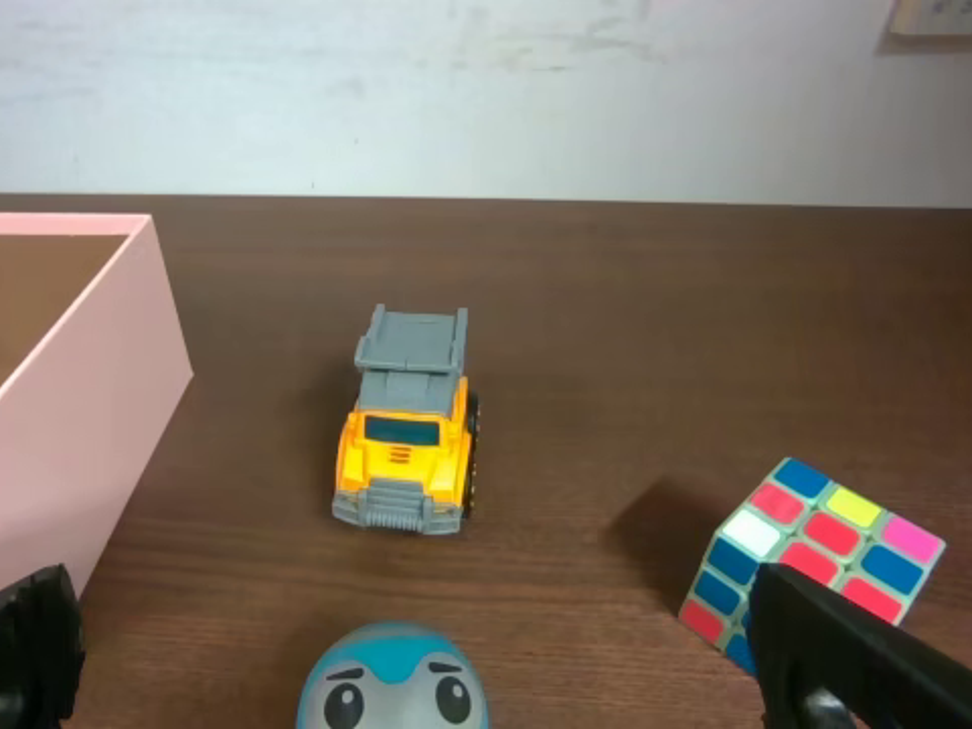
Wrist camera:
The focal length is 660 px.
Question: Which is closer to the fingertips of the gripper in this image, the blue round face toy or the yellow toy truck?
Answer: blue round face toy

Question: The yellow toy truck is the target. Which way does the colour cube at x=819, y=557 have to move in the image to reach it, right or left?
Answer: left

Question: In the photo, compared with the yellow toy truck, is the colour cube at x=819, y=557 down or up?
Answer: down

